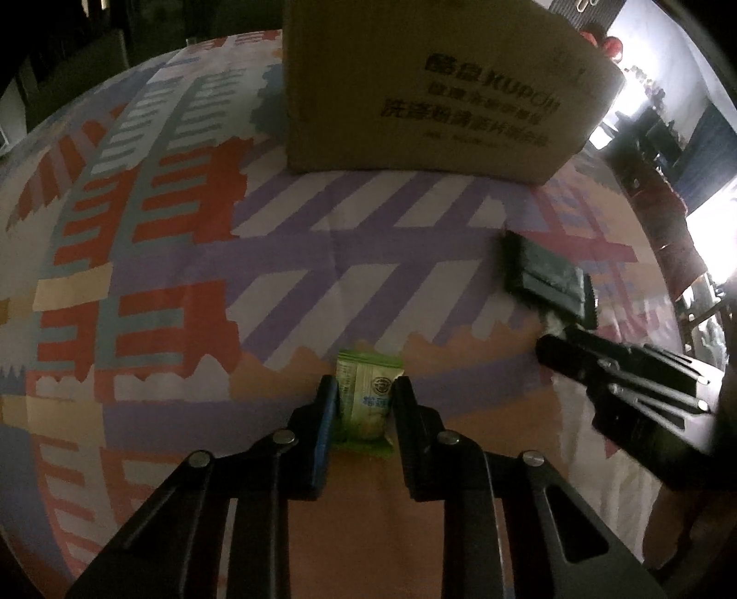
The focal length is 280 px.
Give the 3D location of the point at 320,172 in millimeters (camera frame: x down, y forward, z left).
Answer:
(-93, 169, 29)

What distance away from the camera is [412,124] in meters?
0.138

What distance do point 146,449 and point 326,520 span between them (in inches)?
3.80

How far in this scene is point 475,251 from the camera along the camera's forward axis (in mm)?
169

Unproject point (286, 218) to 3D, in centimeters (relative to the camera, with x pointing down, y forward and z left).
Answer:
(-5.5, 15.4, 4.6)

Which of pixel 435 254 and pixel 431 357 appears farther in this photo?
pixel 435 254

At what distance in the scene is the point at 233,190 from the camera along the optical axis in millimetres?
155

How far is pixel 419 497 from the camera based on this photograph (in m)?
0.065

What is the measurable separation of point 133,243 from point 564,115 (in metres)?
0.300

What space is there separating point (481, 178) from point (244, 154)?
183mm

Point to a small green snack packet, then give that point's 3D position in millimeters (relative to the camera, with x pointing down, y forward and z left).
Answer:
(367, 400), at (36, 115, -1)

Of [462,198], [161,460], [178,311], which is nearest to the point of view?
[161,460]

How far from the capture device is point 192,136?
0.551 feet

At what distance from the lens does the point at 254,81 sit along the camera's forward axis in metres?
0.208

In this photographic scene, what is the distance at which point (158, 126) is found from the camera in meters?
0.170

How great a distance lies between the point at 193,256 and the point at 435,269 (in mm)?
139

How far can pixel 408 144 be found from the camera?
0.508 ft

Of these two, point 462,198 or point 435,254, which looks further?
point 462,198
